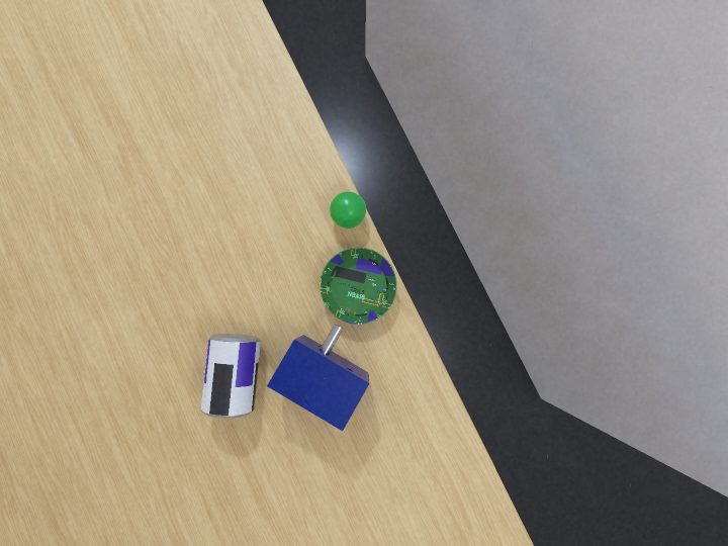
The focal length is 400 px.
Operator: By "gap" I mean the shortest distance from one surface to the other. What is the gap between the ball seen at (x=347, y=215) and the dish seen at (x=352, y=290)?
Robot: 0.03 meters
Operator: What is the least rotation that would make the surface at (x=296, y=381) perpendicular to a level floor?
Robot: 90°
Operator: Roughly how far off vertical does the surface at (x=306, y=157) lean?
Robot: 90°
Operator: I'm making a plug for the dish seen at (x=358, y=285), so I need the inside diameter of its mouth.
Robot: 0.11 meters
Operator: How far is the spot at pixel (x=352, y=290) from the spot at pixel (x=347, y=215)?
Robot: 0.12 meters
